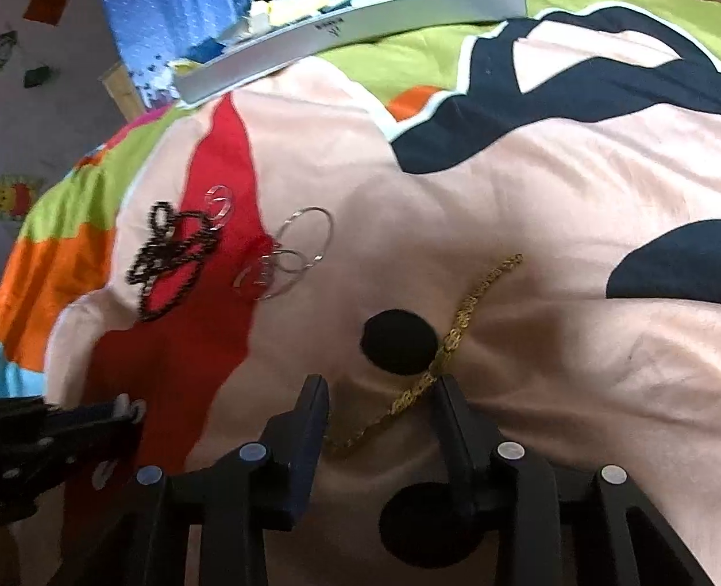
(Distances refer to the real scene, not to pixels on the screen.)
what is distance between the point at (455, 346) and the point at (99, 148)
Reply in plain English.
In the real scene, the point at (455, 346) and the point at (99, 148) are separated by 91.7 centimetres, point to point.
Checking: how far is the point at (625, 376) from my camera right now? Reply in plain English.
The scene depth at the point at (625, 376) is 9.4 centimetres.
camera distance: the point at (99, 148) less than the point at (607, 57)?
No
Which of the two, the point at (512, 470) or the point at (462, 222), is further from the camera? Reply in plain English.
When the point at (512, 470) and the point at (462, 222) are compared by camera distance, the farther is the point at (462, 222).
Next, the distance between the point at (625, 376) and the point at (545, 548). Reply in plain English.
Taking depth into account, the point at (625, 376) and the point at (545, 548) are 7.8 centimetres apart.
